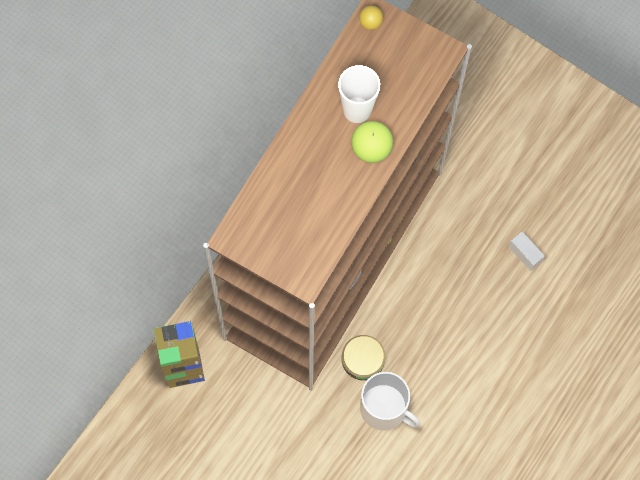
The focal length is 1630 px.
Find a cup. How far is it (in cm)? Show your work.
Position in the image: (358, 92)
Edges: (340, 94), (377, 94)
Size in pixels = 377 - 340 = 37 px
Real size ≈ 6.0 cm
Depth = focal length × real size / size in pixels = 1630 × 6.0 / 37 = 264.3 cm
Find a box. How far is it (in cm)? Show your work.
Position in the image: (179, 354)
Edges: (159, 358), (198, 350)
Size in pixels = √((198 - 159)² + (358 - 350)²) = 40 px
Real size ≈ 7.3 cm
Depth = focal length × real size / size in pixels = 1630 × 7.3 / 40 = 297.5 cm
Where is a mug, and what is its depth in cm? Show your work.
Position in the image: (386, 402)
Edges: (387, 372), (391, 428)
Size in pixels = √((391 - 387)² + (428 - 372)²) = 56 px
Real size ≈ 10.9 cm
Depth = focal length × real size / size in pixels = 1630 × 10.9 / 56 = 317.3 cm
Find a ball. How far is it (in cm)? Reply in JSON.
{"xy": [371, 17], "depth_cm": 267.2}
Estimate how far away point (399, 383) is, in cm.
310.8
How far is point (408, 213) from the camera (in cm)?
327.1
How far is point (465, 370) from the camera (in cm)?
318.9
